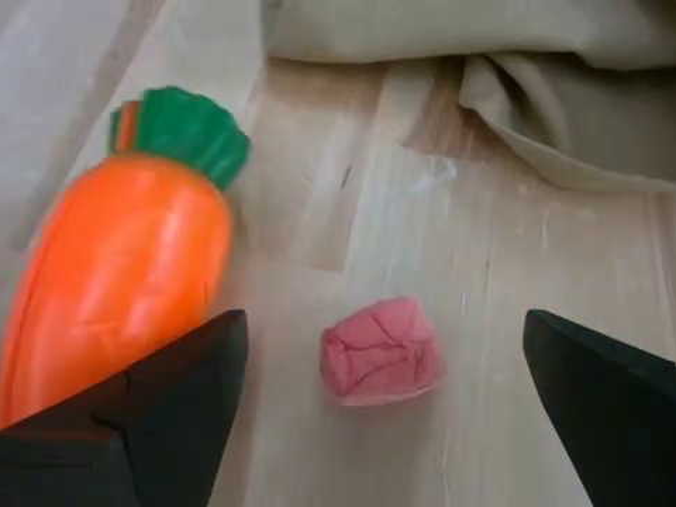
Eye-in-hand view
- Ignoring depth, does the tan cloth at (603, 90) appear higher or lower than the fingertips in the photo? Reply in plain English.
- In the photo, the tan cloth at (603, 90) appears higher than the fingertips.
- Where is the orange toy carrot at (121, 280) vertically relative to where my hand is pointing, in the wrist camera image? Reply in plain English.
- In end-effector coordinates, the vertical delta from the gripper's pointing axis to the orange toy carrot at (121, 280) is 0.8 inches up.
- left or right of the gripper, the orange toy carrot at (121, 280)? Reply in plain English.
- The orange toy carrot at (121, 280) is positioned to the gripper's left.
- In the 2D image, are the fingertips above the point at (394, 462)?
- Yes.
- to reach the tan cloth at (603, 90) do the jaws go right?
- Yes
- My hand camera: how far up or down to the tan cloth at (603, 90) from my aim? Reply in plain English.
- Seen from the wrist camera, the tan cloth at (603, 90) sits off the gripper axis vertically, at 2.1 inches up.
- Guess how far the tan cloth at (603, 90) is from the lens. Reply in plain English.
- The tan cloth at (603, 90) is at a depth of 6.2 inches.
